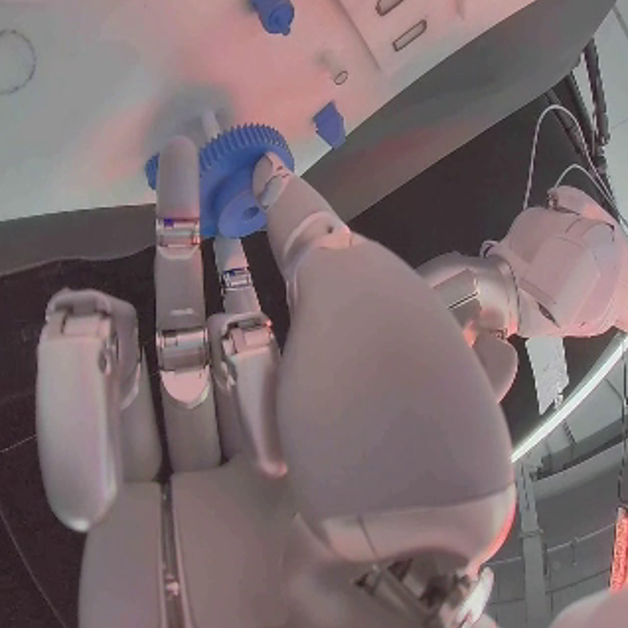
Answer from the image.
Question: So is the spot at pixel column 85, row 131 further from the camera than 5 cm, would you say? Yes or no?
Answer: Yes.

